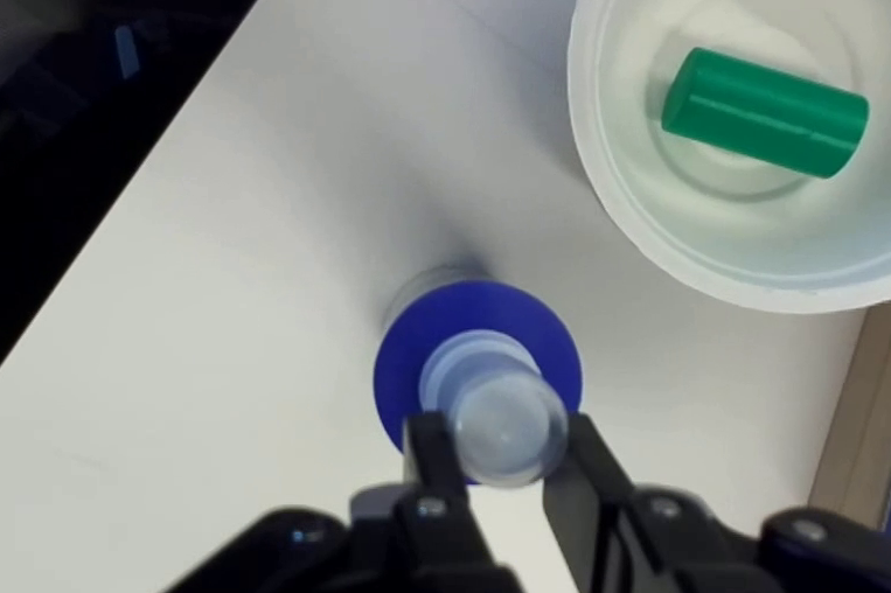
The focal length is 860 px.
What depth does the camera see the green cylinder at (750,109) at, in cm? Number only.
29.9
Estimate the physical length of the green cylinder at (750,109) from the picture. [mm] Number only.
66
